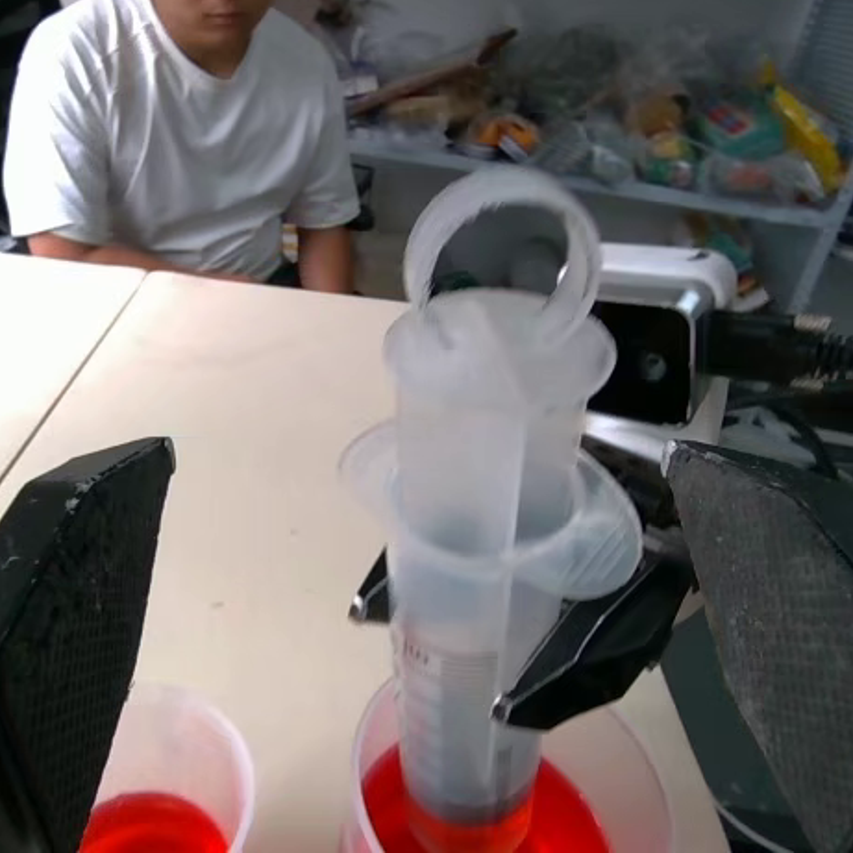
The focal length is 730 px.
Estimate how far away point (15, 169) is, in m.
0.89
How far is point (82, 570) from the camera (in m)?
0.07
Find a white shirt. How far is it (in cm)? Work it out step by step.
Location: (137, 150)
Endpoints: (16, 93), (348, 158)
Apparent span = √((348 − 16)² + (158 − 93)²) = 338 px
Actual span ≈ 46.9 cm
Depth = focal length × actual span / apparent span = 730 × 46.9 / 338 = 101.3 cm
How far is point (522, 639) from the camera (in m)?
0.14
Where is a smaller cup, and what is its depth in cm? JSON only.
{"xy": [198, 750], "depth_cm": 24.1}
